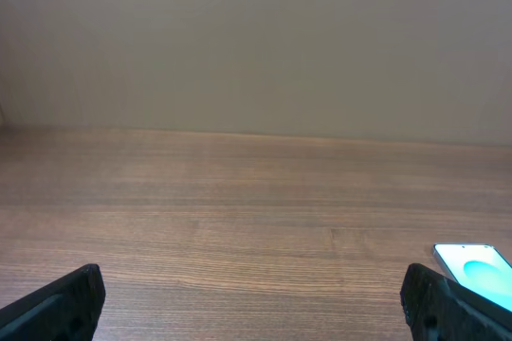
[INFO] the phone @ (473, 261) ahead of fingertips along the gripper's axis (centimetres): 18.4
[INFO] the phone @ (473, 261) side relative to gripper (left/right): right
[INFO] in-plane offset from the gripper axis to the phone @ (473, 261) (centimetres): right 23.7 / down 16.2
